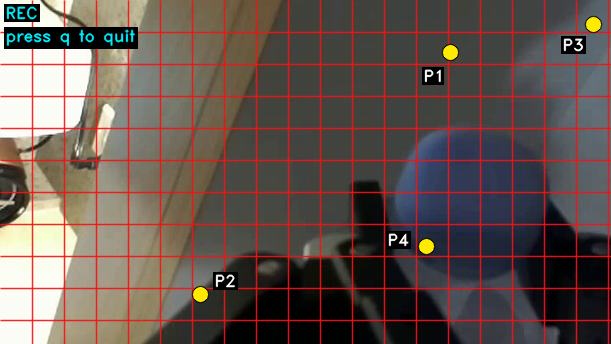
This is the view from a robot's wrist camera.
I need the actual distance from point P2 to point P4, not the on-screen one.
~0.061 m
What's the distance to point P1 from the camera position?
~0.270 m
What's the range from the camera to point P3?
~0.350 m
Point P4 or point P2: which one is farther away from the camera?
point P4
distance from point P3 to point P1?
~0.133 m
